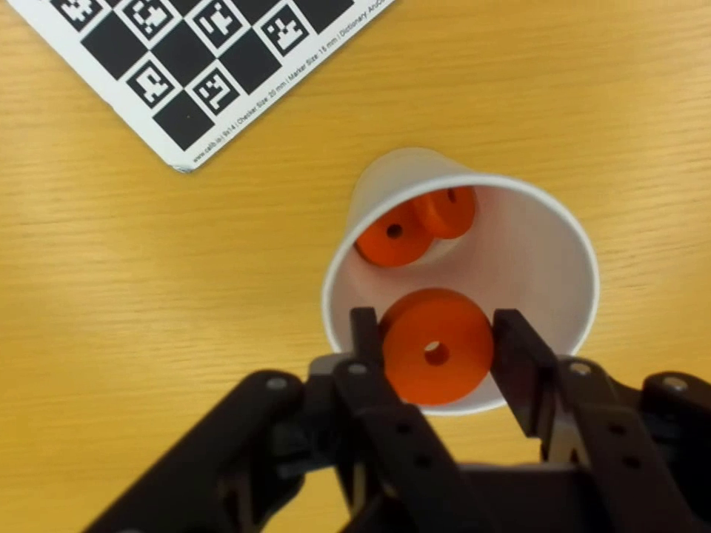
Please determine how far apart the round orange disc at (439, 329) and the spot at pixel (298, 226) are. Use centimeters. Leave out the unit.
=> 13.4
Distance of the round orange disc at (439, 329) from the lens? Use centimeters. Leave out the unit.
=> 16.0
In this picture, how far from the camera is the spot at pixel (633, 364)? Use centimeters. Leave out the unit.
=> 32.5
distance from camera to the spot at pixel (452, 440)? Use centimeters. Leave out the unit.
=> 34.2
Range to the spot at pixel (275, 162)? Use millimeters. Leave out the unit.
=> 262
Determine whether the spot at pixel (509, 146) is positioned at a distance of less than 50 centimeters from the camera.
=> yes
